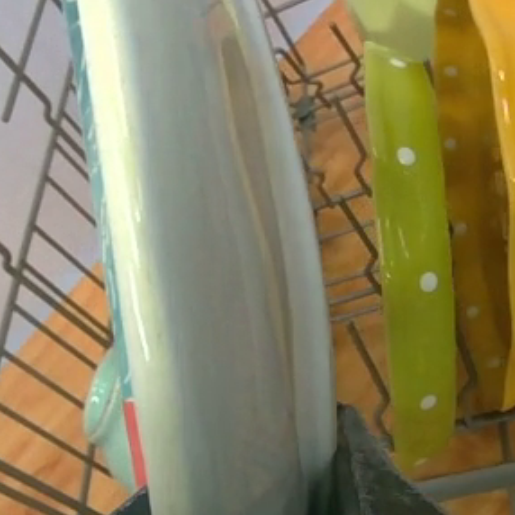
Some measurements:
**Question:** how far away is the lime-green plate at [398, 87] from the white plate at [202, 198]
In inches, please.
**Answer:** 9.1in

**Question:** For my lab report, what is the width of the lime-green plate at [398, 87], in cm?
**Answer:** 2.4cm

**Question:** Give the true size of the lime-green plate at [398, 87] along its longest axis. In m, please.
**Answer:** 0.160m

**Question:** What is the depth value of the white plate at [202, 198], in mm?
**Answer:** 79mm

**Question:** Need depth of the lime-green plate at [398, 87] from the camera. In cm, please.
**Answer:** 29.2cm

